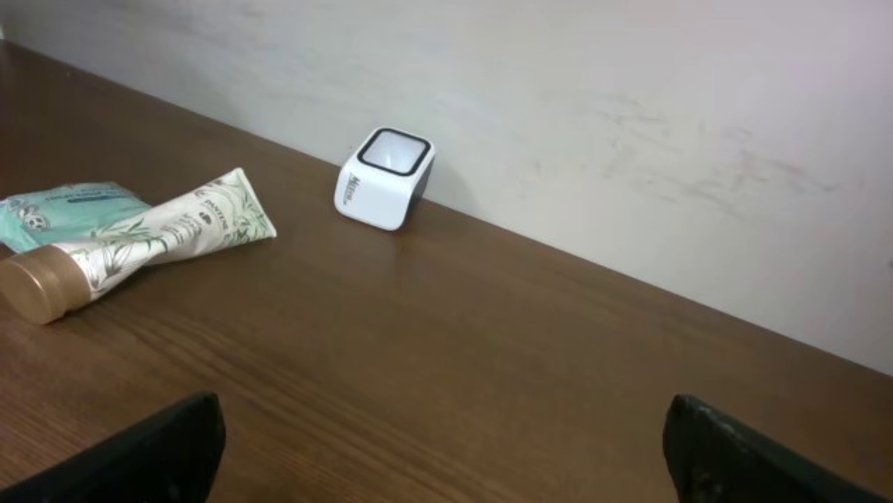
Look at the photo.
Prompt: How far should you strafe to line up with the teal packet (inches)? No need to be exact.
Response: left: 12 inches

Prompt: In the approach direction, what's the distance between the fingertips and the tube (inches)? No need to be exact.
Response: 7 inches

Prompt: Sideways, where's the tube compared to the fingertips (inches)? No need to be exact.
Response: left: 10 inches

Prompt: Please report the distance between the lens and the teal packet. Use inches. No need to be exact.
Response: 14 inches

